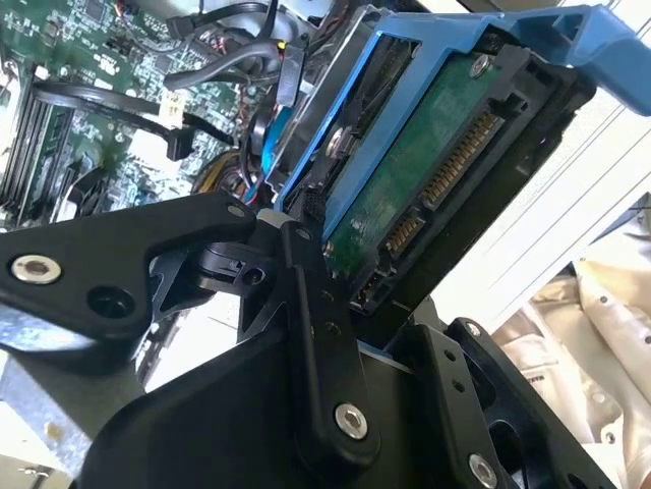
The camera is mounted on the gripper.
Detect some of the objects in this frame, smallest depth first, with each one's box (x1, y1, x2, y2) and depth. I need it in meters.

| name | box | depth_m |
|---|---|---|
| black cable | [164, 40, 280, 91] | 0.152 |
| black cable | [33, 86, 171, 140] | 0.204 |
| black cable | [34, 82, 236, 146] | 0.213 |
| black cable | [308, 2, 349, 56] | 0.256 |
| black cable | [255, 0, 279, 40] | 0.258 |
| black cable | [239, 116, 255, 188] | 0.294 |
| green motherboard | [0, 0, 259, 210] | 0.320 |
| black cable | [118, 14, 191, 55] | 0.323 |
| beige cloth | [493, 214, 651, 489] | 0.679 |

